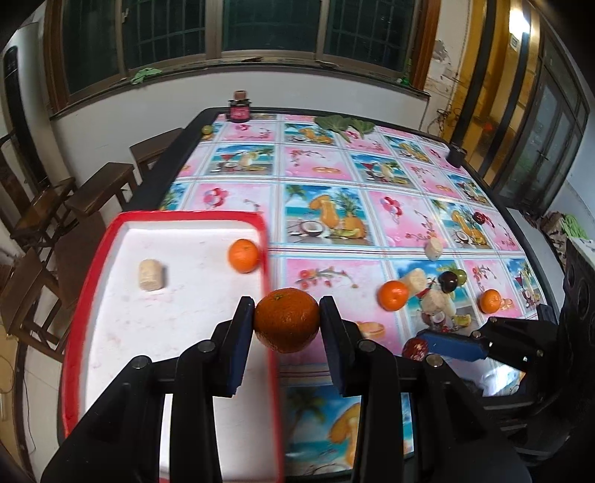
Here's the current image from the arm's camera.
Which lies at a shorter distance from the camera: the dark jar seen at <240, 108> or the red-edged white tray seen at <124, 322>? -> the red-edged white tray
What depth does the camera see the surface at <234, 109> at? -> approx. 53.3 cm
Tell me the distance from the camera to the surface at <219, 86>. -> approx. 107.3 cm
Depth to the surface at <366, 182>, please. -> approx. 40.1 cm
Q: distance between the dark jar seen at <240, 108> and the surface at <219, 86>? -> approx. 81.8 cm
